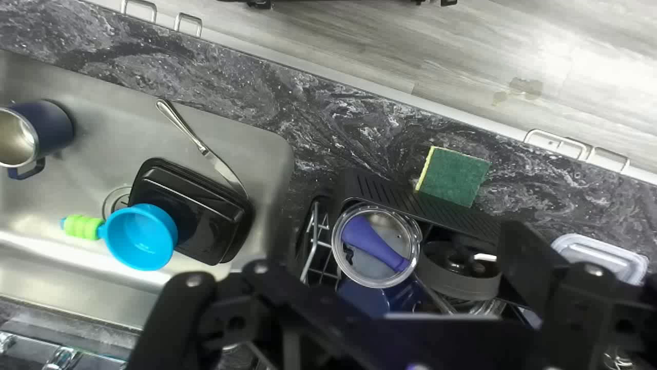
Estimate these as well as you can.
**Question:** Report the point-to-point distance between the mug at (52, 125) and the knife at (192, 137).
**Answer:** 21.3cm

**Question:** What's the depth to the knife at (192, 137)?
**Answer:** 64.2cm

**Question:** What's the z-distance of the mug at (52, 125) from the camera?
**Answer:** 59.9cm

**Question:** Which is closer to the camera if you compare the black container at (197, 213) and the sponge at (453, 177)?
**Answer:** The sponge

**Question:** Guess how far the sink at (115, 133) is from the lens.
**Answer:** 64.6cm

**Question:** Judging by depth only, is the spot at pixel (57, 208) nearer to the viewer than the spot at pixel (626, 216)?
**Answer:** No

